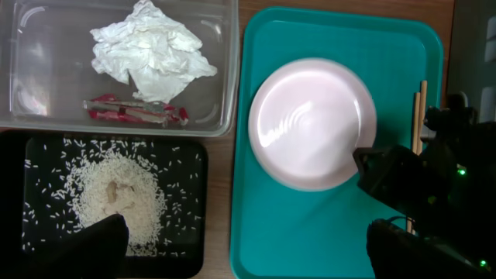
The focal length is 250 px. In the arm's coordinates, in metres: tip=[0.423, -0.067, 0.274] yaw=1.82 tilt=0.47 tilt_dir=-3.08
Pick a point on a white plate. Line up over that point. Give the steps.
White plate: pixel (312, 120)
Spot straight below the gripper: (230, 163)
Error right in the picture: about 0.124 m
Error up in the picture: about 0.064 m
Picture right, in the arm's axes = (cos(yaw), sin(yaw)) = (cos(1.82), sin(1.82)) = (-0.247, 0.969)
Picture up, in the arm's axes = (-sin(yaw), cos(yaw)) = (-0.969, -0.247)
Move = error right * picture right + error up * picture up = 0.124 * (-0.247, 0.969) + 0.064 * (-0.969, -0.247) = (-0.093, 0.104) m
Target = tip + move = (0.423, -0.067) + (-0.093, 0.104) = (0.330, 0.037) m
Length of the move = sqrt((-0.093)^2 + 0.104^2) = 0.140 m
Lined up before the move (within 0.02 m)? 0.140 >= 0.02, so no
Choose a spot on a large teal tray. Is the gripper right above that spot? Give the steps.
Large teal tray: pixel (298, 229)
Spot straight below the gripper: (230, 163)
Error right in the picture: about 0.104 m
Error up in the picture: about -0.101 m
Picture right, in the arm's axes = (cos(yaw), sin(yaw)) = (cos(1.82), sin(1.82)) = (-0.247, 0.969)
Picture up, in the arm's axes = (-sin(yaw), cos(yaw)) = (-0.969, -0.247)
Move = error right * picture right + error up * picture up = 0.104 * (-0.247, 0.969) + (-0.101) * (-0.969, -0.247) = (0.072, 0.126) m
Target = tip + move = (0.423, -0.067) + (0.072, 0.126) = (0.495, 0.059) m
Length of the move = sqrt(0.072^2 + 0.126^2) = 0.145 m
Lined up (within 0.02 m)? 0.145 >= 0.02, so no
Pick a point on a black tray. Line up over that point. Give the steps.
Black tray: pixel (26, 143)
Spot straight below the gripper: (230, 163)
Error right in the picture: about -0.284 m
Error up in the picture: about 0.028 m
Picture right, in the arm's axes = (cos(yaw), sin(yaw)) = (cos(1.82), sin(1.82)) = (-0.247, 0.969)
Picture up, in the arm's axes = (-sin(yaw), cos(yaw)) = (-0.969, -0.247)
Move = error right * picture right + error up * picture up = -0.284 * (-0.247, 0.969) + 0.028 * (-0.969, -0.247) = (0.043, -0.282) m
Target = tip + move = (0.423, -0.067) + (0.043, -0.282) = (0.466, -0.349) m
Length of the move = sqrt(0.043^2 + (-0.282)^2) = 0.285 m
Lined up before the move (within 0.02 m)? 0.285 >= 0.02, so no
